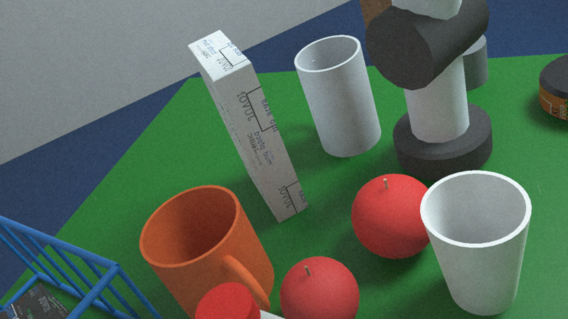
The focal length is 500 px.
Question: Distance of the cup at column 478, row 221 from camera < 20 centimeters? Return a boolean.
Answer: False

Question: Distance of the mug at column 339, row 95 from camera < 96 centimeters? Return a boolean.
Answer: True

Question: Distance of the box at column 249, row 123 from camera < 20 centimeters? Return a boolean.
Answer: False

Question: Distance of the spot at column 523, row 260 from camera < 100 centimeters? Return a boolean.
Answer: True

Question: Distance of the spot at column 275, row 214 from camera < 66 centimeters? Return a boolean.
Answer: True

Question: Distance of the spot at column 123, row 94 from camera < 480 centimeters? Return a boolean.
Answer: True

Question: quick q: the spot at column 223, row 176 under 30 centimeters from the cam? Return a boolean.
Answer: False

